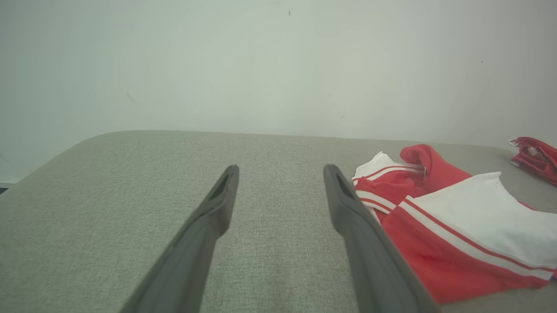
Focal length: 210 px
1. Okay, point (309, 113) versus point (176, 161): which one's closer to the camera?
Point (176, 161).
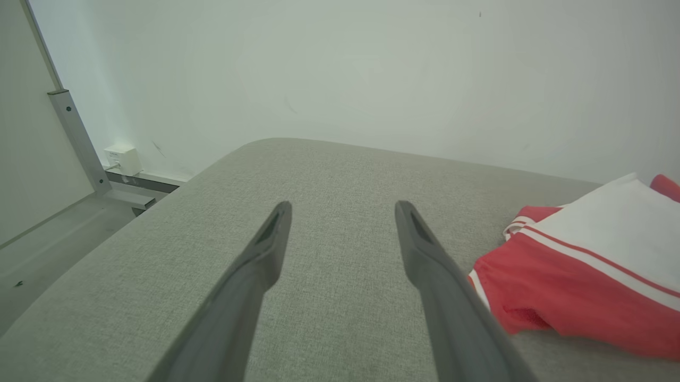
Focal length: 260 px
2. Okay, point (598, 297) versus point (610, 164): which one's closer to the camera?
Point (598, 297).
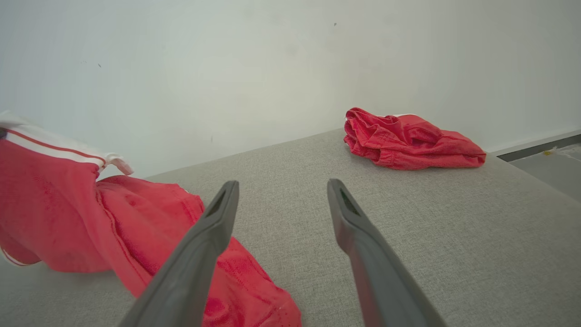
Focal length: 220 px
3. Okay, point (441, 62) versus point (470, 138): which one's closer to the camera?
Point (441, 62).
